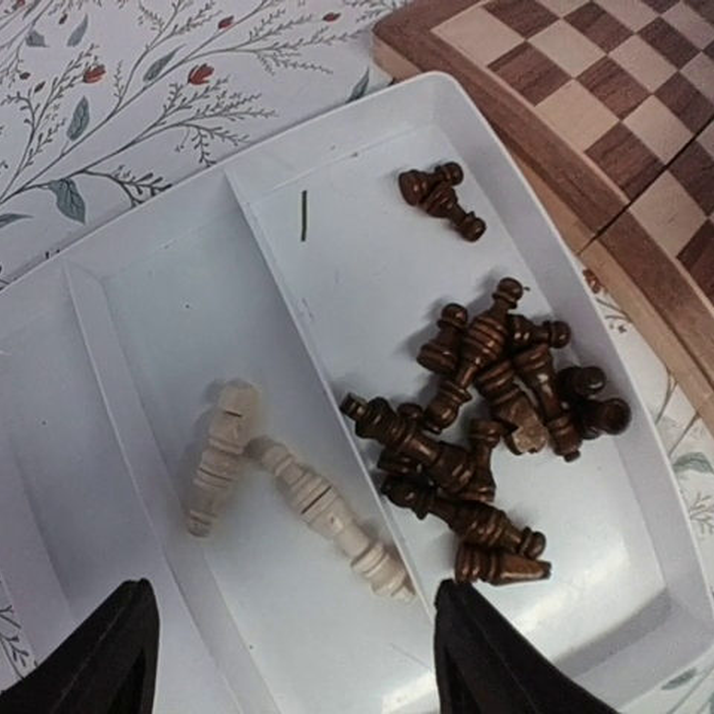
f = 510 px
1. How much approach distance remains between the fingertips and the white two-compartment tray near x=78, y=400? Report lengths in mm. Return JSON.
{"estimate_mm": 129}
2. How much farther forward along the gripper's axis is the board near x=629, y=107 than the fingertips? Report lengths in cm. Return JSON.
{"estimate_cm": 14.8}
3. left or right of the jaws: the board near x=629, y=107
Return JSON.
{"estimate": "right"}
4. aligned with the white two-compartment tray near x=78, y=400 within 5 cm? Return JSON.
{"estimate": false}
